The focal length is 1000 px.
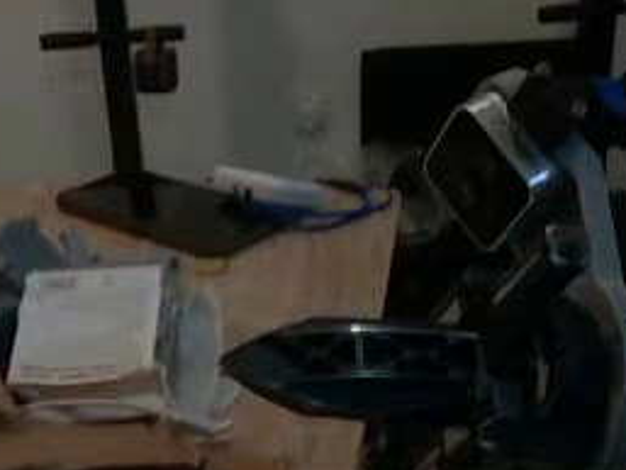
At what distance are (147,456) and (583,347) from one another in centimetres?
17.7

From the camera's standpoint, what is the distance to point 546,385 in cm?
29.5

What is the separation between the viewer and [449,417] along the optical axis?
0.30 metres

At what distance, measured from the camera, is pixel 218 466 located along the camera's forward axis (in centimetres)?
39.6

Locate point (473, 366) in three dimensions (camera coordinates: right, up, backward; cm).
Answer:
(4.9, -4.0, -29.9)

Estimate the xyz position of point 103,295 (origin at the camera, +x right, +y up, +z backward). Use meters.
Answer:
(-0.103, -0.030, -0.482)

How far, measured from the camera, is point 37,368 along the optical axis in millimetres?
443

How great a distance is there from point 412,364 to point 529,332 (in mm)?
39

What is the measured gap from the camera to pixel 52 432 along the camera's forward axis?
0.39 metres

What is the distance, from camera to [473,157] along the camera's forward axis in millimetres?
321

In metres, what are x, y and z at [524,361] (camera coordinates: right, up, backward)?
(0.066, -0.039, -0.303)

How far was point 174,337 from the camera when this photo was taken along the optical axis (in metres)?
0.47

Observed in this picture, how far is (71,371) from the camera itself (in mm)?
443

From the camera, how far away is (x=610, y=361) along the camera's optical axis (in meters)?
0.30
